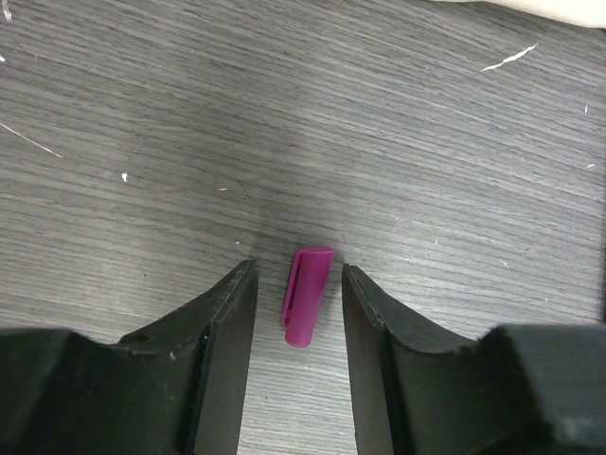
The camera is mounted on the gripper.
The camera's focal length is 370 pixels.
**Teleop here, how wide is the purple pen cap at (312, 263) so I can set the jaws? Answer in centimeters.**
1.4 cm.

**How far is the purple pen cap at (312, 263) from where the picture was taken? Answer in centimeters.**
14.6 cm.

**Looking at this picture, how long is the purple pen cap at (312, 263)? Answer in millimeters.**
42 mm.

